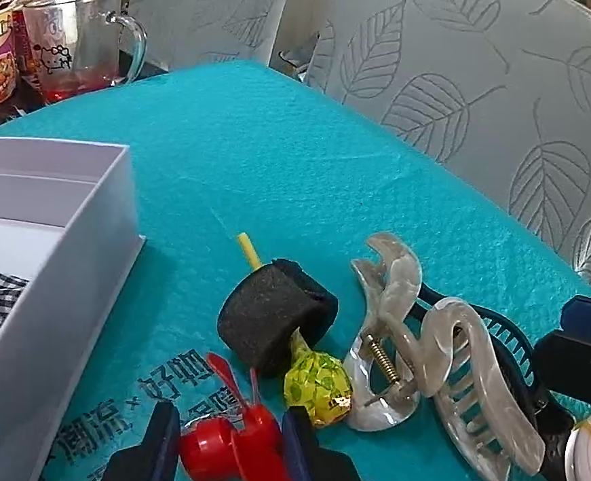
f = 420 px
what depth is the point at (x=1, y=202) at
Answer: about 19.0cm
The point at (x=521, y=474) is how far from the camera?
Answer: about 14.4cm
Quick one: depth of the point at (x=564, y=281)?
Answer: about 23.5cm
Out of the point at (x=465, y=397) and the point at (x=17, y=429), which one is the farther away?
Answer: the point at (x=465, y=397)
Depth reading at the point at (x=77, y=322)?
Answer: about 13.8cm
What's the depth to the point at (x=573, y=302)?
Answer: about 14.5cm
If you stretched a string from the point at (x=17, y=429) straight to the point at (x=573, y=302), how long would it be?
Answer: about 21.2cm
